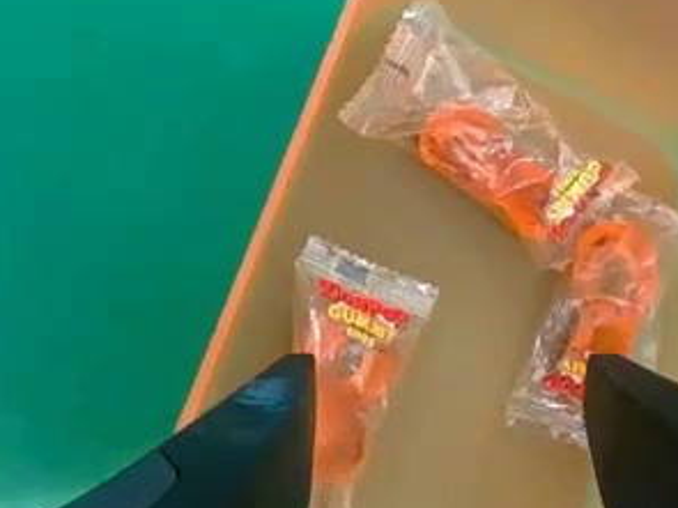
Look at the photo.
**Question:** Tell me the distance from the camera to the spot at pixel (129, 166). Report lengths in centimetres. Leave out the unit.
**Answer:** 18.7

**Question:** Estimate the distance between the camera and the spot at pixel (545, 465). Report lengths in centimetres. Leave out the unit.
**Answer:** 20.2

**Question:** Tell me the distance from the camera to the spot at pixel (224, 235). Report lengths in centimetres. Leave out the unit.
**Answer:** 19.0

